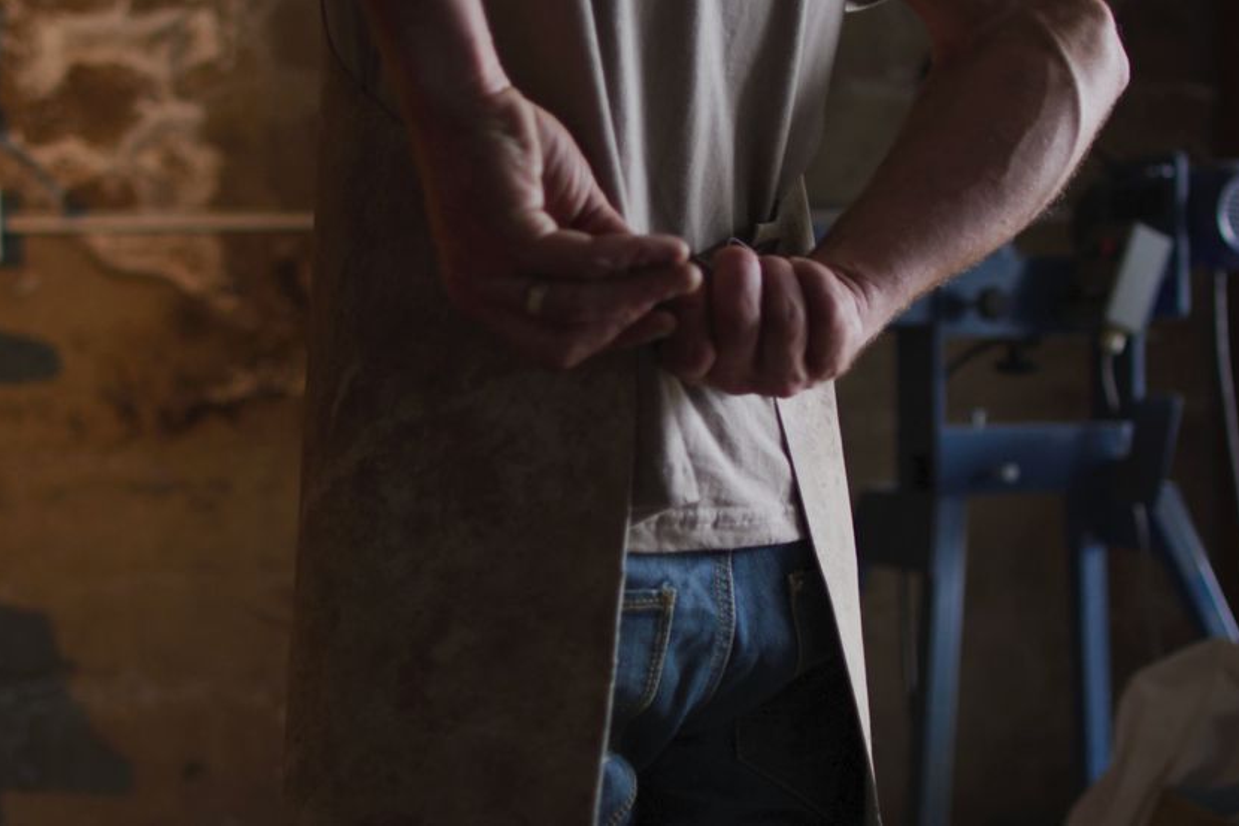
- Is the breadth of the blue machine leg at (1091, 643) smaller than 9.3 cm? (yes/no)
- yes
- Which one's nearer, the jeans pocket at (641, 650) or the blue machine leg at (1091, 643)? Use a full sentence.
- Comparing the jeans pocket at (641, 650) and the blue machine leg at (1091, 643), the smaller distance from the camera belongs to the jeans pocket.
